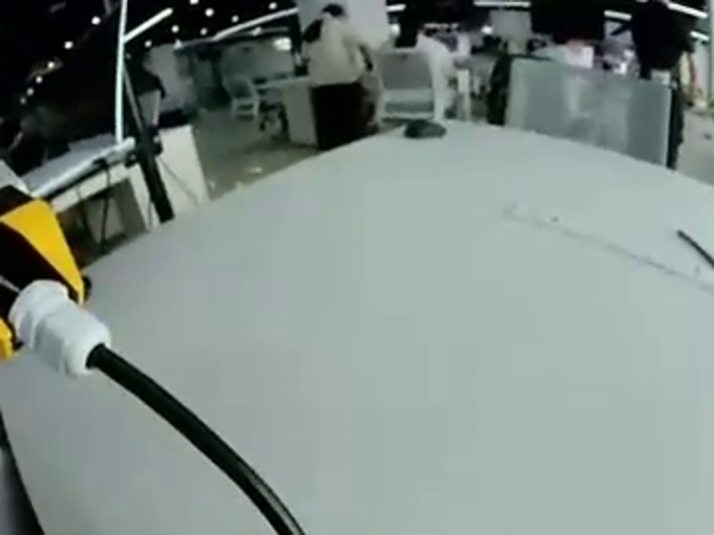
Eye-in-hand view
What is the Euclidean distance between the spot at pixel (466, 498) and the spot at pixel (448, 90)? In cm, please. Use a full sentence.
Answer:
The actual distance between the spot at pixel (466, 498) and the spot at pixel (448, 90) is close to 294.9 centimeters.
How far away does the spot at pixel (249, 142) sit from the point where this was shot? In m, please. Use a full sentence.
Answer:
The distance from the camera to the spot at pixel (249, 142) is 4.659 meters.
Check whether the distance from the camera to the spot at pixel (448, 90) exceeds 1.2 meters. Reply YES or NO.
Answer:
YES
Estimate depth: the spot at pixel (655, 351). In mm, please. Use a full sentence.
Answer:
In camera coordinates, the spot at pixel (655, 351) has a depth of 285 millimeters.
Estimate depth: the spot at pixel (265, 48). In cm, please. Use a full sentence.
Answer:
Relative to the camera, the spot at pixel (265, 48) sits at a depth of 475.4 centimeters.
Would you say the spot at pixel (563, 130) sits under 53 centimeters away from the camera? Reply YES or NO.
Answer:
NO
